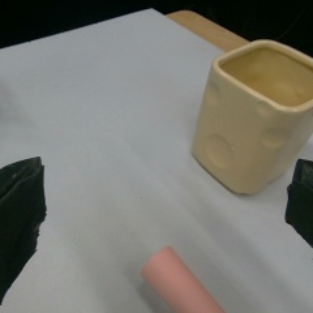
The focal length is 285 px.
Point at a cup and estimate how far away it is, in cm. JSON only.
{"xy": [264, 118], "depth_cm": 19.9}
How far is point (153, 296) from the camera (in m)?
0.211
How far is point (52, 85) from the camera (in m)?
0.379
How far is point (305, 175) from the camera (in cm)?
8.0
